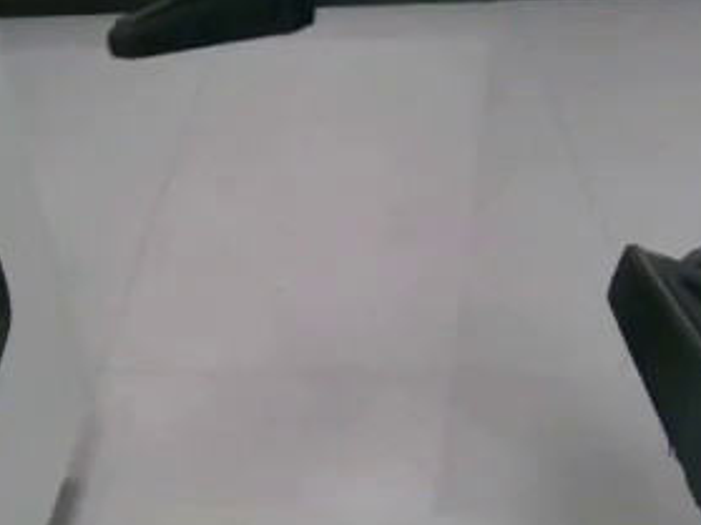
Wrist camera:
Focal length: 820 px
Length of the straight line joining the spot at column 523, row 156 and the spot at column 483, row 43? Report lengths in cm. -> ~52.4 centimetres
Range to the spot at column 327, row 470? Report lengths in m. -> ~0.954 metres
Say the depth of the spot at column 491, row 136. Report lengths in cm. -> ~163.6 centimetres
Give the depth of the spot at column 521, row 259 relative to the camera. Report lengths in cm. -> ~130.6 centimetres
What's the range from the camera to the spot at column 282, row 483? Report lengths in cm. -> ~93.2 centimetres
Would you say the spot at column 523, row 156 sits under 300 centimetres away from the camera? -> yes
